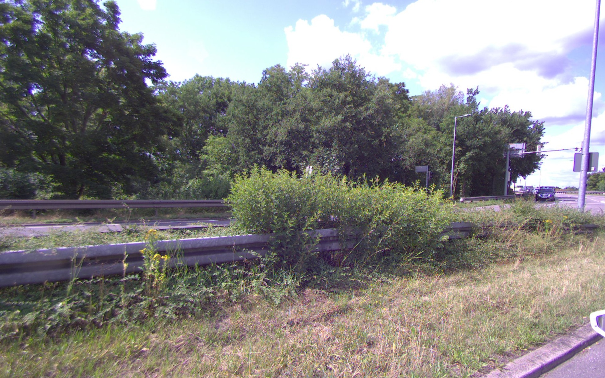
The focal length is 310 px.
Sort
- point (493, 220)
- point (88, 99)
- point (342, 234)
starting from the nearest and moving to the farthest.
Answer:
point (342, 234) → point (493, 220) → point (88, 99)

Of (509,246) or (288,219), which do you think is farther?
(509,246)

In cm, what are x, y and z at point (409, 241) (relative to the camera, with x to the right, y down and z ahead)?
(163, 74, 483)

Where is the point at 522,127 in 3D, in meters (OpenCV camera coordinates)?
(29.30, -8.33, 41.83)

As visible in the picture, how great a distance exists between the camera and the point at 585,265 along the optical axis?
557 cm

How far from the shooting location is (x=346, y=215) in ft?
14.9

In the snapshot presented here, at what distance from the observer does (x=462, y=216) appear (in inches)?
234

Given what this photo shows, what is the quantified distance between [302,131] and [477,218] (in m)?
23.0

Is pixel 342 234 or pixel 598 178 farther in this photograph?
pixel 598 178

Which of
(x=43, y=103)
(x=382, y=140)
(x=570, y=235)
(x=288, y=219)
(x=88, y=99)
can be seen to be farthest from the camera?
(x=382, y=140)

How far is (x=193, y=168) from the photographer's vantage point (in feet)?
109

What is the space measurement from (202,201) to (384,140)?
45.8 feet

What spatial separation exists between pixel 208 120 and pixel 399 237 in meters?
38.8

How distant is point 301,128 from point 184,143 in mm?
21242

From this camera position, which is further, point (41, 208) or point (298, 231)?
point (41, 208)

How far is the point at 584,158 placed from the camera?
32.8ft

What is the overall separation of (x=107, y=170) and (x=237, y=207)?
14.8m

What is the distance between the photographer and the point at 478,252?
558 centimetres

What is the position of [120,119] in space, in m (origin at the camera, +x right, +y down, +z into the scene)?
(-7.91, -2.96, 13.33)

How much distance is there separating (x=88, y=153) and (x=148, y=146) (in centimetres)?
271

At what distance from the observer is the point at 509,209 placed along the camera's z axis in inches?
299

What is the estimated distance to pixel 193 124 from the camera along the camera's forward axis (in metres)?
43.5

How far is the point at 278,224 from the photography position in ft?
12.3
